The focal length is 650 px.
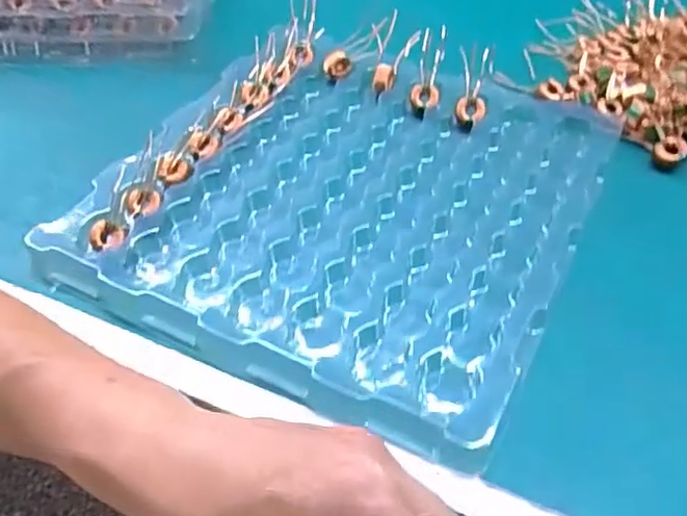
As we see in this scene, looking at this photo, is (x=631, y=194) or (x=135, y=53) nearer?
(x=631, y=194)

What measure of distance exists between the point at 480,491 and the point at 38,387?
19.4 cm

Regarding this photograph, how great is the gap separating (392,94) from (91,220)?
0.23 metres

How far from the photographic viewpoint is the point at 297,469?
8.64 inches

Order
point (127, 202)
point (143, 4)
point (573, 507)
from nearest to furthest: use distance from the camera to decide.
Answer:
1. point (573, 507)
2. point (127, 202)
3. point (143, 4)

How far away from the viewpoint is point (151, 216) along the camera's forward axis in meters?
0.40

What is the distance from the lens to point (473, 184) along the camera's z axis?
43.8 cm

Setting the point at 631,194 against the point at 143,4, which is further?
the point at 143,4

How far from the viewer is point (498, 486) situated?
299mm

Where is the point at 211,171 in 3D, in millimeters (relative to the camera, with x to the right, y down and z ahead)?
(-88, -58, 434)

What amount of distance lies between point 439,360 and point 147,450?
0.518 ft

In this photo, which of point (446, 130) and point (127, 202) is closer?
point (127, 202)

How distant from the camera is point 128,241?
1.267 ft

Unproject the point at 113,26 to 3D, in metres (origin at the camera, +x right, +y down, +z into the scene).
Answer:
(-0.191, -0.192, 0.538)

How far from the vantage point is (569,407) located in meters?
0.33

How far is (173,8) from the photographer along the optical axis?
53.0cm

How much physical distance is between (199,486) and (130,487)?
0.080ft

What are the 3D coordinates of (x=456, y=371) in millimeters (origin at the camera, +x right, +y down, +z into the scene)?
(59, 59, 335)

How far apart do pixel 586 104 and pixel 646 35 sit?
120 millimetres

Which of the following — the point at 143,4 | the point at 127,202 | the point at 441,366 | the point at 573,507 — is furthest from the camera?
the point at 143,4

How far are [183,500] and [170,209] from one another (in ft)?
0.74

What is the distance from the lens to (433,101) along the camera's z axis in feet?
1.58

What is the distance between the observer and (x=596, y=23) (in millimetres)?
528
